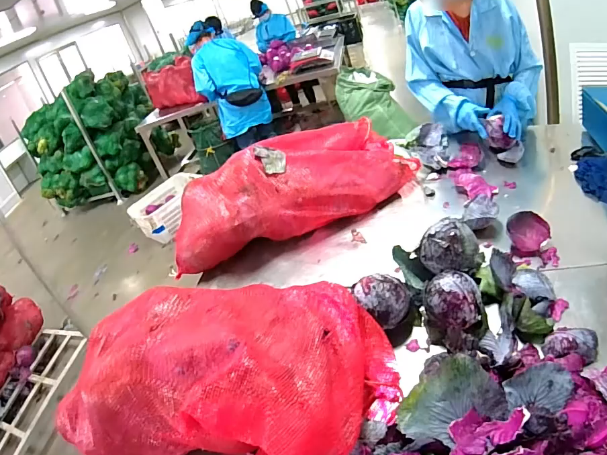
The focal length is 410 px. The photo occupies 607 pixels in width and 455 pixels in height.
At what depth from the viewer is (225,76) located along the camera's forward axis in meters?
2.742

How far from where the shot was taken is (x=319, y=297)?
2.395 feet

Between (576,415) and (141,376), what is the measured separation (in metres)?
0.720

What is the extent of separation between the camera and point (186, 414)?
0.521m

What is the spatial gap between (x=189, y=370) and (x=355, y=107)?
2366mm

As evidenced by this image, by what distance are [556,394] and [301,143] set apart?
944 mm

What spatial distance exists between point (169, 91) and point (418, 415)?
321.5 centimetres

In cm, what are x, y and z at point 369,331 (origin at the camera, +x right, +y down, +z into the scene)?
(12.3, 19.1, 74.2)

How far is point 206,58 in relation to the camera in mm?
2738

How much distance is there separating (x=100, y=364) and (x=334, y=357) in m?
0.416

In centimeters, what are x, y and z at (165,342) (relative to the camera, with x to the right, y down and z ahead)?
(-23.2, 19.2, 65.0)

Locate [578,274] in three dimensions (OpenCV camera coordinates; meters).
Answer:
(0.625, 0.089, 0.783)

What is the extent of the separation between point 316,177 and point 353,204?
0.132 meters

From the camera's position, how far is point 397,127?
2661 millimetres

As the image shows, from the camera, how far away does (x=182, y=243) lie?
1.138m

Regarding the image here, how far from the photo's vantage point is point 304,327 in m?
0.664

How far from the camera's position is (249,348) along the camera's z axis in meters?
0.594

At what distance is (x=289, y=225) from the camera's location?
1.140 metres
